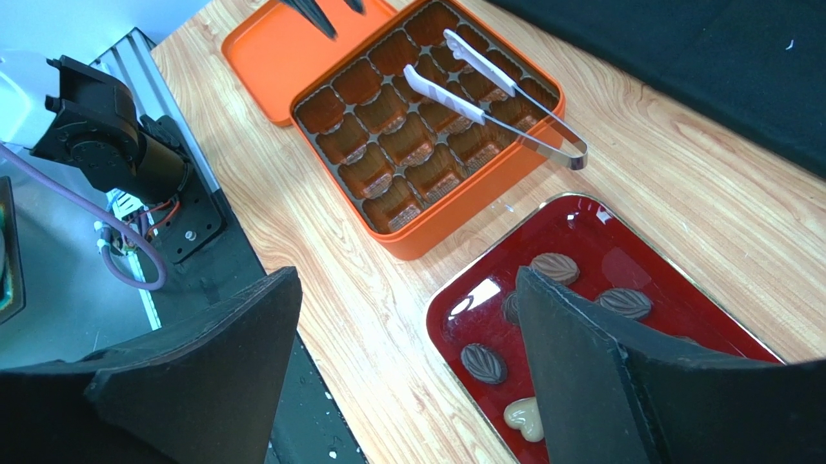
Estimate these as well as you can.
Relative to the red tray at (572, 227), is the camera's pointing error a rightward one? no
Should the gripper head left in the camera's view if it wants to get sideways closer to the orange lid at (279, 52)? yes
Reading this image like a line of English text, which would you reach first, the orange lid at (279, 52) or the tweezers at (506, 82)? the orange lid
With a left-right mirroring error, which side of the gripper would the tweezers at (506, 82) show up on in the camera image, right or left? left
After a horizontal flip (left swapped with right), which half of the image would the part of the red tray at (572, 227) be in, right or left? left
